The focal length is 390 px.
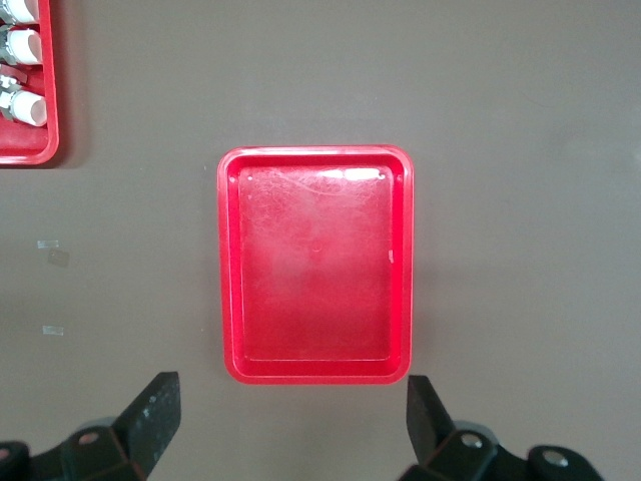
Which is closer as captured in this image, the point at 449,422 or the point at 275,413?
the point at 449,422

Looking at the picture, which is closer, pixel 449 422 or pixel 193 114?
pixel 449 422

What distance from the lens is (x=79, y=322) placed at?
0.582 meters

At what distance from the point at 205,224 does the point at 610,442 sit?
2.262 feet

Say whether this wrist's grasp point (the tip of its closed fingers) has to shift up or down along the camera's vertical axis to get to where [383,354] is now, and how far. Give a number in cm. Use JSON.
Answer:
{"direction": "down", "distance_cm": 10.6}

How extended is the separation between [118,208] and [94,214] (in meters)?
0.038

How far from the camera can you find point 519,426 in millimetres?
583

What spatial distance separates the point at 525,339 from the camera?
570 mm

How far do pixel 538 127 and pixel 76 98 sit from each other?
65.5cm

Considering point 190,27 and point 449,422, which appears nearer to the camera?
point 449,422

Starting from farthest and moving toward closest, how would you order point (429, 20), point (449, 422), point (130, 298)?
point (130, 298)
point (429, 20)
point (449, 422)

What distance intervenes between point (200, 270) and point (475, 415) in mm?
467

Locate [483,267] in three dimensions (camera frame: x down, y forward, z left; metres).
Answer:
(0.036, 0.560, -0.232)

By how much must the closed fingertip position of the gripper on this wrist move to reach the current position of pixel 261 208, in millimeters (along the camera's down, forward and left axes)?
(-107, 393, 77)

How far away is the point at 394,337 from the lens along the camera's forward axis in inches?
22.17

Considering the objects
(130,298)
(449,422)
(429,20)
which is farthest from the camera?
(130,298)

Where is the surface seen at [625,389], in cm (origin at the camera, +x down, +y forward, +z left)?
(22.0, 57.4, -45.2)

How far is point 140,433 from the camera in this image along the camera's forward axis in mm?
117

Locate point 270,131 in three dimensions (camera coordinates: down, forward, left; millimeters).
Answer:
(-156, 547, 74)

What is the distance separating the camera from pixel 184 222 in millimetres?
563

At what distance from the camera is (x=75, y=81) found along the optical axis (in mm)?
545

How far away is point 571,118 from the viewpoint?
53.6cm

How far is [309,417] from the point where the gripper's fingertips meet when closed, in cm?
47.3

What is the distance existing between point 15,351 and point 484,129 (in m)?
0.771

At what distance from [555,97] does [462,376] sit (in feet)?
1.377

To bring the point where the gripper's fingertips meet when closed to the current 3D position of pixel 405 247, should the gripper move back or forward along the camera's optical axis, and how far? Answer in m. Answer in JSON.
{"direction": "forward", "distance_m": 0.372}

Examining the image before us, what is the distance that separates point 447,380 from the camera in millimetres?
579
